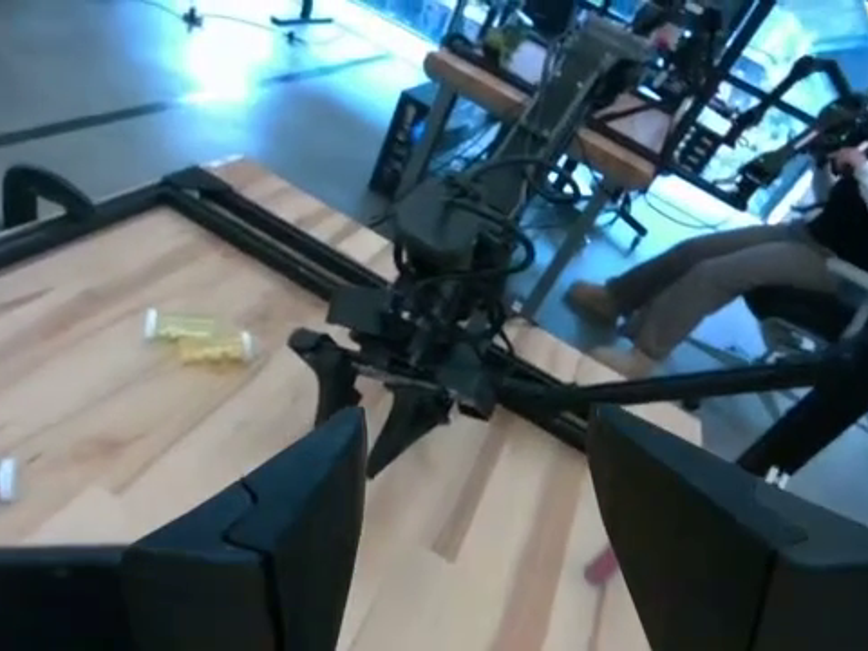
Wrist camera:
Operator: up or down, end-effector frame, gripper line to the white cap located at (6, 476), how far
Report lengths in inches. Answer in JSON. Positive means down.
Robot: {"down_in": 6.6}
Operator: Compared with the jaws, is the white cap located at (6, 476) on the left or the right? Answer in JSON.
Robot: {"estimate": "left"}
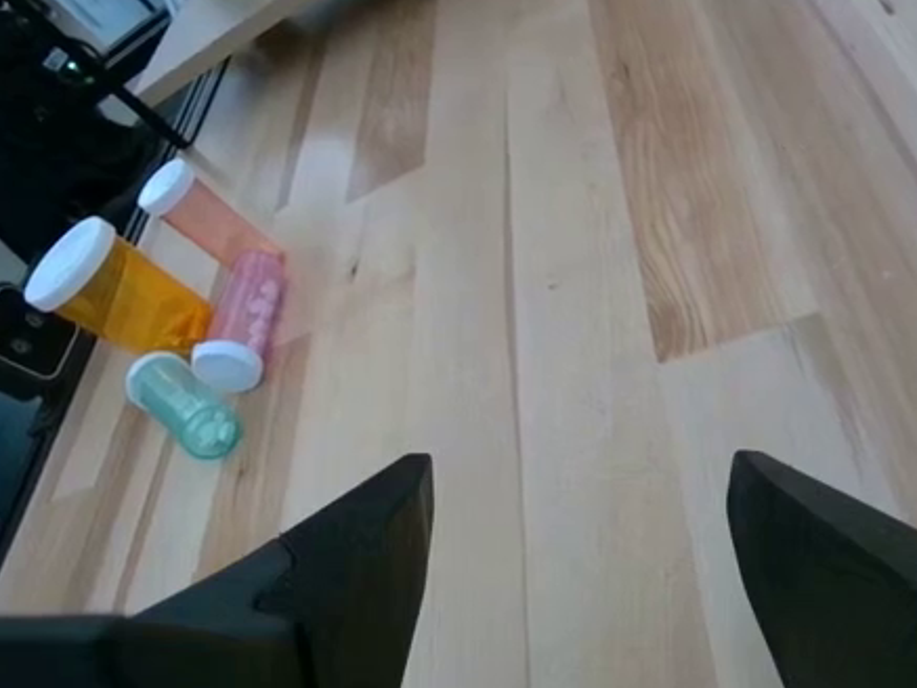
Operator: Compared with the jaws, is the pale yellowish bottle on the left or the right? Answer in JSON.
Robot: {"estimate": "left"}
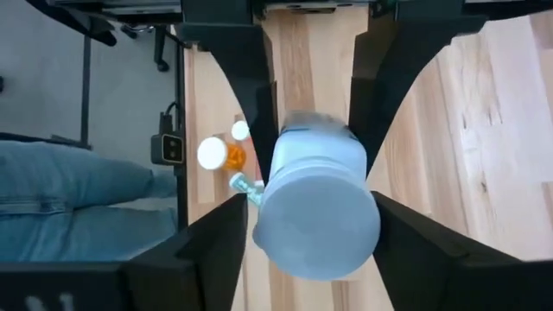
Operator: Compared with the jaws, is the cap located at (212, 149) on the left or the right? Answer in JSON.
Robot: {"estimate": "left"}
